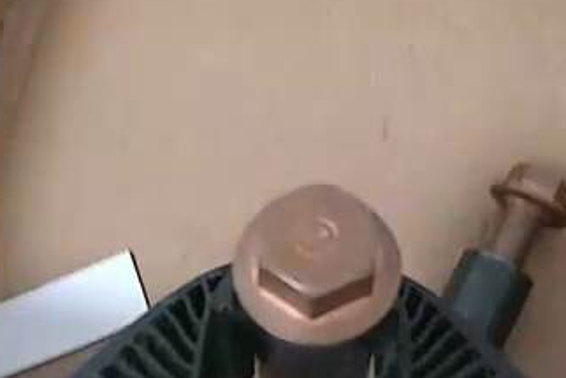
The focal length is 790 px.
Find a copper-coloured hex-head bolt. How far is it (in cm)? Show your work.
Location: (315, 269)
Edge pixels: (260, 212), (372, 324)
Apparent size = √((372 − 260)² + (324 − 212)²) = 158 px
Physical size ≈ 2.2 cm
Distance = focal length × physical size / apparent size = 790 × 2.2 / 158 = 11.0 cm
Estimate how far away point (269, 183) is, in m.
0.21
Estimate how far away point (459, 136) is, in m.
0.22
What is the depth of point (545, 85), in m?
0.22
